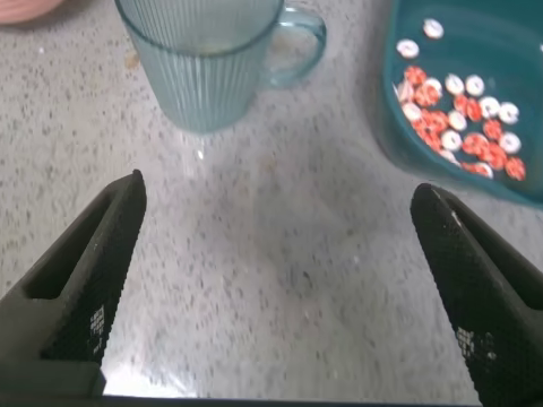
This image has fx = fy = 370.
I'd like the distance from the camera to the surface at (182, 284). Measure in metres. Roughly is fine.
0.25m
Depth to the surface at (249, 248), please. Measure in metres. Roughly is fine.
0.26m
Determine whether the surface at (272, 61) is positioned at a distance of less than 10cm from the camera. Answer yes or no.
no
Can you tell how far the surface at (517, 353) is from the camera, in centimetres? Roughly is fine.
8cm
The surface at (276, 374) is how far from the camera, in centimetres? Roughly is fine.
24cm
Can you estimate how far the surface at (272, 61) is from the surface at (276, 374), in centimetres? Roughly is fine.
24cm
